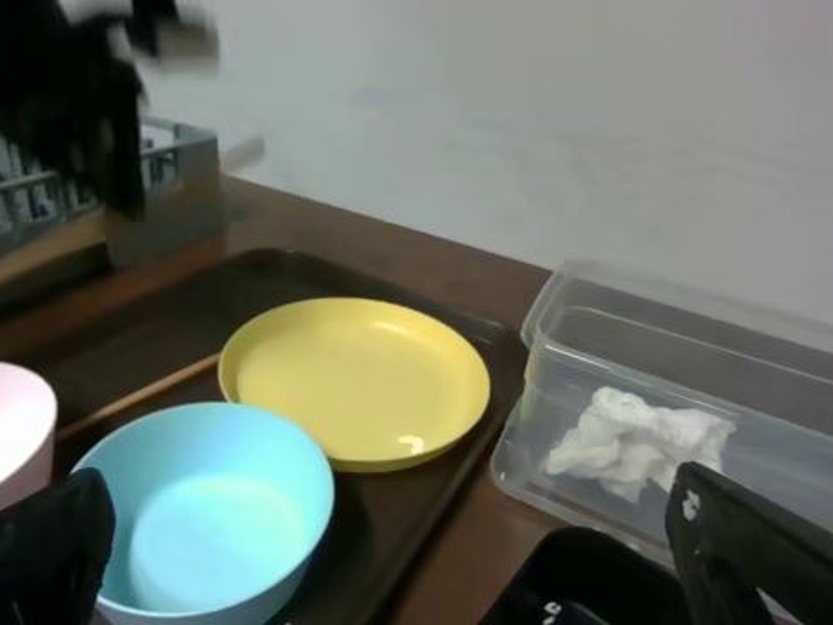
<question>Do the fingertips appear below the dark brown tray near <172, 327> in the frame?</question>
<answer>Yep.</answer>
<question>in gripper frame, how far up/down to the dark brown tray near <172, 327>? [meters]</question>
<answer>The gripper's vertical error to the dark brown tray near <172, 327>, expressed in its own frame, is 0.125 m down.</answer>
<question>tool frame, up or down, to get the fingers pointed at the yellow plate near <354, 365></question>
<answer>For pointing at the yellow plate near <354, 365>, the required vertical shift in the tool frame is down.</answer>
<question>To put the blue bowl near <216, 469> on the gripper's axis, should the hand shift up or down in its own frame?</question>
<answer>To aim directly at the blue bowl near <216, 469>, the end effector must shift, in its own frame, down.</answer>
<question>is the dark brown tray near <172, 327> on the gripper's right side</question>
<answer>nope</answer>
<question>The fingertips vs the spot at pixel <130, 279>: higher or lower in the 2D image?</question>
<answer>In the 2D image, the fingertips appear lower than the spot at pixel <130, 279>.</answer>
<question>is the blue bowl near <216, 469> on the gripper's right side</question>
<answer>nope</answer>
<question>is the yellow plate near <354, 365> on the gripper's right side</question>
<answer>nope</answer>
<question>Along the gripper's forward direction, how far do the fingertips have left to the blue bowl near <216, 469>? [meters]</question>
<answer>About 0.169 m along the axis.</answer>
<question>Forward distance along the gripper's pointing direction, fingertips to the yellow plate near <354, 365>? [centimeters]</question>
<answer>I'd say 29.1 cm.</answer>
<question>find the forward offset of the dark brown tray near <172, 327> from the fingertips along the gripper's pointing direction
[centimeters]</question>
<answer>The dark brown tray near <172, 327> is 32.4 cm ahead.</answer>
